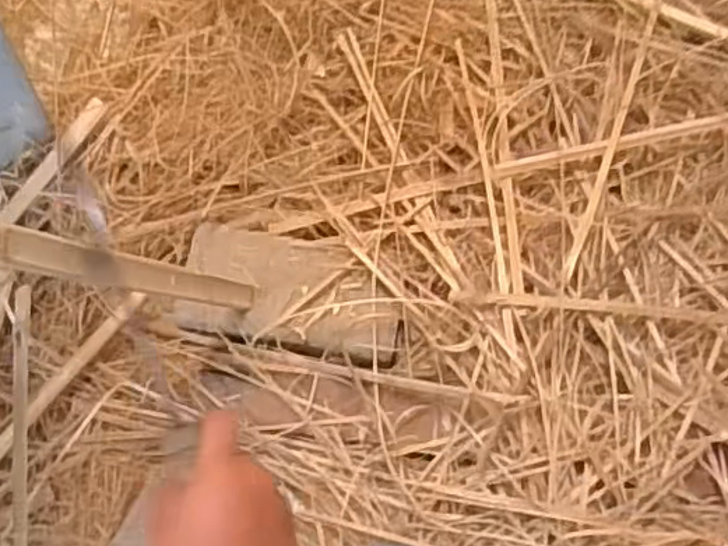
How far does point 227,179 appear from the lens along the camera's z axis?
78.6 cm

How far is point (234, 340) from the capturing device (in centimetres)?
71.6

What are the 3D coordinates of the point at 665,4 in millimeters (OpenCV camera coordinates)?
(310, -278, 873)

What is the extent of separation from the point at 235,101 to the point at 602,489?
500mm

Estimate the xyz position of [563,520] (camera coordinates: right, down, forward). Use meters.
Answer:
(0.162, 0.203, 0.668)

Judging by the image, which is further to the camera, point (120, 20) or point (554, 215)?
point (120, 20)

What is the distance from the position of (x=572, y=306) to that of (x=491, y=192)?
0.127 m

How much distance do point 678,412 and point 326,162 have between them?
39.4 cm

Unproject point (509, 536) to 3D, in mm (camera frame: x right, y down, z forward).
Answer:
(120, 221, 674)

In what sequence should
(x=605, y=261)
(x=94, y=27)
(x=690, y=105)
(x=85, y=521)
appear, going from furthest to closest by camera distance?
(x=94, y=27) → (x=690, y=105) → (x=605, y=261) → (x=85, y=521)

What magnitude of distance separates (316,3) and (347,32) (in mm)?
65

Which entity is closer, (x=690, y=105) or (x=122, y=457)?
(x=122, y=457)

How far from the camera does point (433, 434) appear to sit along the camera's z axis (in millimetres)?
711

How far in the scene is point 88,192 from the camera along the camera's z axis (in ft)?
2.555

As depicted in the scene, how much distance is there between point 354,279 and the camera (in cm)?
74.2

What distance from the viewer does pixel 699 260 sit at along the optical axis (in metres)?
0.779

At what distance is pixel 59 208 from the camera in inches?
30.28

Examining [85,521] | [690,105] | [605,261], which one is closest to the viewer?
[85,521]

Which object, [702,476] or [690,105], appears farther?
[690,105]

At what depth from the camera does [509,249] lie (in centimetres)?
74.1

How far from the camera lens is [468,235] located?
0.774 meters

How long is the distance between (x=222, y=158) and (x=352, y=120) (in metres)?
0.140

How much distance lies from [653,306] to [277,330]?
344 mm
